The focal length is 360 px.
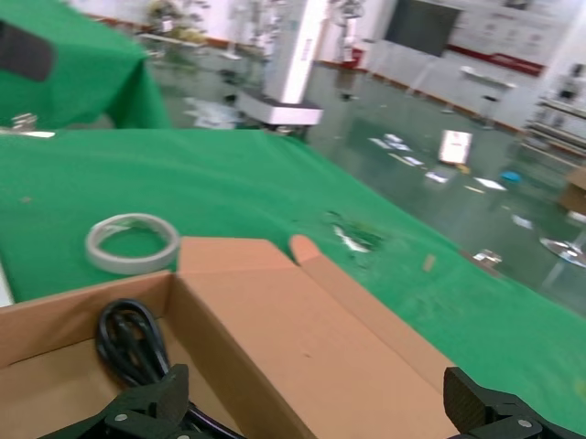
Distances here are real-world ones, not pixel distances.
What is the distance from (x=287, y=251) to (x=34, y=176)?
1.116ft

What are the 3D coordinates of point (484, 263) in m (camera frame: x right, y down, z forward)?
(0.315, 0.070, 0.591)

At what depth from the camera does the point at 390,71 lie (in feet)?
20.997

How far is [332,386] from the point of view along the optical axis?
27.5 centimetres

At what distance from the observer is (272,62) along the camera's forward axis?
9.888ft

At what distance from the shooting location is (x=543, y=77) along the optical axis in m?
5.048

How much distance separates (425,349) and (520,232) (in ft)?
9.945

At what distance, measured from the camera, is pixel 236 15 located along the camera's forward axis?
17.576 feet

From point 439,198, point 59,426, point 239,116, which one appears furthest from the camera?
point 239,116

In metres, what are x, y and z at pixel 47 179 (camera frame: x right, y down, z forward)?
(-0.320, -0.055, 0.459)

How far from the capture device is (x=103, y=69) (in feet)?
3.655

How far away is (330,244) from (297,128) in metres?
3.033

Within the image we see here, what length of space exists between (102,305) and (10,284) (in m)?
0.107

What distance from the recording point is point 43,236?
37.3cm

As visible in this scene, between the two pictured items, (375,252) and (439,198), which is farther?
(439,198)

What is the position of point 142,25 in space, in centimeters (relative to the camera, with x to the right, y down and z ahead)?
(-200.6, -259.2, 466.9)

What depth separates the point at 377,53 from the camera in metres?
6.437

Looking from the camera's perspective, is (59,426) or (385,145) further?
(385,145)

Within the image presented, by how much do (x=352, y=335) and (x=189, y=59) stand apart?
17.369 feet

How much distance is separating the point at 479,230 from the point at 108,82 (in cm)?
261.4

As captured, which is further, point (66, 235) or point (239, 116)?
point (239, 116)

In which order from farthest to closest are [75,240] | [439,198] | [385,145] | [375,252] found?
[385,145] → [439,198] → [375,252] → [75,240]

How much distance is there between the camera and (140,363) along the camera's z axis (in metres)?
0.263
